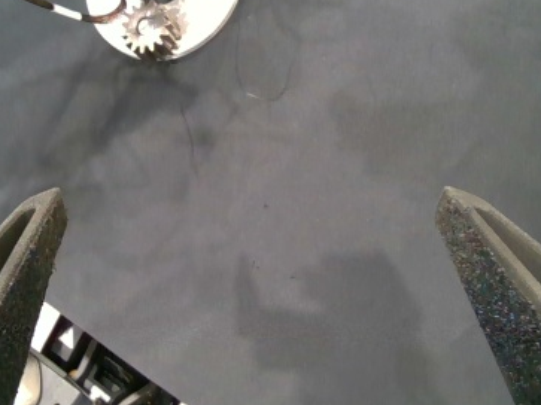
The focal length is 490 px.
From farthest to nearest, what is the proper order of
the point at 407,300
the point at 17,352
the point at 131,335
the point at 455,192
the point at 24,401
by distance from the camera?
the point at 24,401 > the point at 131,335 > the point at 407,300 > the point at 455,192 > the point at 17,352

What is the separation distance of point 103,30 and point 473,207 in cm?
37.4

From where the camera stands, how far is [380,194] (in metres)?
0.365

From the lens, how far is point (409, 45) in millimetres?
372

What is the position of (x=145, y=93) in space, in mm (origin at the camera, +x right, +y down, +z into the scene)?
(-106, -92, 399)

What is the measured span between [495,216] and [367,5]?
302 mm

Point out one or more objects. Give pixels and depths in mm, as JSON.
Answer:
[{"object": "disc", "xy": [207, 0], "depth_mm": 395}]

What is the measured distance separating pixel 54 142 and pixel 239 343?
9.25 inches

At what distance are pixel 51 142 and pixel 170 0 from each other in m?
0.158

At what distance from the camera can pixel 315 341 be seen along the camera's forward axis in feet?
1.185

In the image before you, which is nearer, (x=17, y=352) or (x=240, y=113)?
(x=17, y=352)

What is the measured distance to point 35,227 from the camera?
0.101 metres

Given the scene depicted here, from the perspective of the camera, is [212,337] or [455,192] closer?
[455,192]

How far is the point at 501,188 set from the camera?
0.353 metres

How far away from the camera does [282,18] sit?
38.8cm

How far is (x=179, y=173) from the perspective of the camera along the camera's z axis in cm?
38.9

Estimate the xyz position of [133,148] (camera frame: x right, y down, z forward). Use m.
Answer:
(-0.115, -0.046, 0.396)

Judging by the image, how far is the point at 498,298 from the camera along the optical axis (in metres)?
0.104
